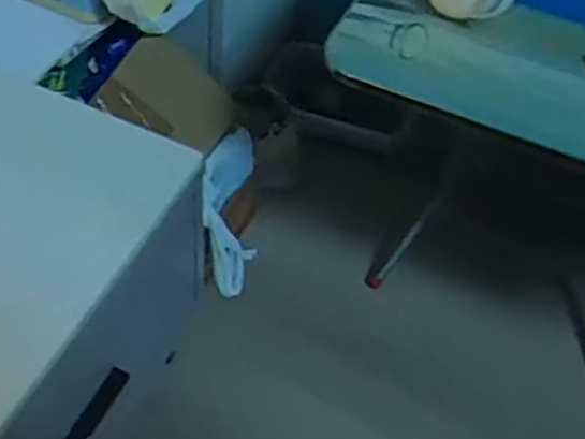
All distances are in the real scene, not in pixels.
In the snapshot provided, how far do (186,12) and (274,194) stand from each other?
0.427 metres

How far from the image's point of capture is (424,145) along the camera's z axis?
118.8cm

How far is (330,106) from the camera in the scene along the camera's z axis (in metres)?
1.513

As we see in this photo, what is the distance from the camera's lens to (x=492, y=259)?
126.5 cm

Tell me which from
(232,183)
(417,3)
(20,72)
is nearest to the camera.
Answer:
(417,3)

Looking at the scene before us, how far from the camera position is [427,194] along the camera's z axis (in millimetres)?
1232

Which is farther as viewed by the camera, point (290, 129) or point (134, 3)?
point (290, 129)

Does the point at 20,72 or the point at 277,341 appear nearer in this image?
the point at 20,72

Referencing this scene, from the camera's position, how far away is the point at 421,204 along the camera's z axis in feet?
4.109

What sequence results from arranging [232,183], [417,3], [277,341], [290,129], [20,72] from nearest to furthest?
[417,3] → [20,72] → [232,183] → [277,341] → [290,129]

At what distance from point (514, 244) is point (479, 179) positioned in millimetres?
138

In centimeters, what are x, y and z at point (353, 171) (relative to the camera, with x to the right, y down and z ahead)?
(10.4, -8.4, 129.5)

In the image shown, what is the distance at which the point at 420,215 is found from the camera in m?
1.267

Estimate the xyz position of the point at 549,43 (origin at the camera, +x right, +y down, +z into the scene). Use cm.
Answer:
(29.6, -20.6, 89.4)

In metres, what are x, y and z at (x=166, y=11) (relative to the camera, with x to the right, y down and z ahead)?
(-0.178, -0.297, 1.034)

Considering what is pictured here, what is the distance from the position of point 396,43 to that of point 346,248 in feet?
1.958

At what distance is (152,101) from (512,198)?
0.545 meters

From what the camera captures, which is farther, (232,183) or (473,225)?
(473,225)

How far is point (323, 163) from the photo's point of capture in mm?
1315

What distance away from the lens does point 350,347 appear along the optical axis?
51.02 inches

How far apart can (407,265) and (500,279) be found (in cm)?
15.5

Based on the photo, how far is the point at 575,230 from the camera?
1.119 m

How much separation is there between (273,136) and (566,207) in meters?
0.505
